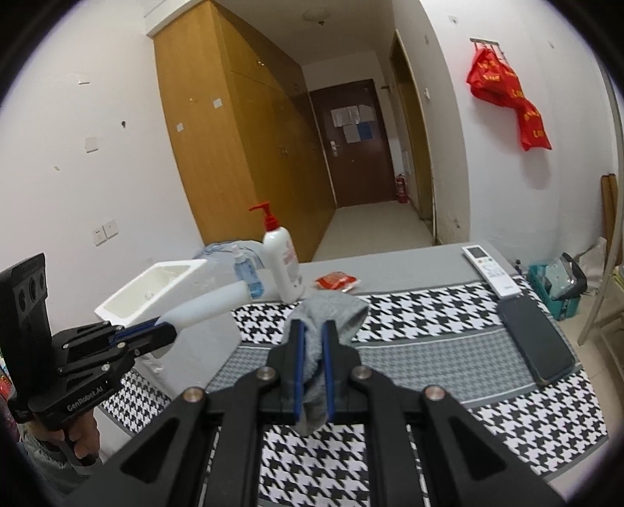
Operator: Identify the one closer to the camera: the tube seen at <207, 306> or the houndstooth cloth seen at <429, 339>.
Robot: The tube
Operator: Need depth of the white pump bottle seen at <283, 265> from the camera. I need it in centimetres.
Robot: Approximately 43.7 centimetres
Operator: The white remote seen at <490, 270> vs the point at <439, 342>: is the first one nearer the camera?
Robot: No
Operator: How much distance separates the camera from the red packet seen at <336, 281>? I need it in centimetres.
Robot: Approximately 45.6 centimetres
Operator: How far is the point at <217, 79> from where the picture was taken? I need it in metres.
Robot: Approximately 1.106 metres
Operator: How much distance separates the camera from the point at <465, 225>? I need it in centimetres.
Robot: Approximately 122.5 centimetres
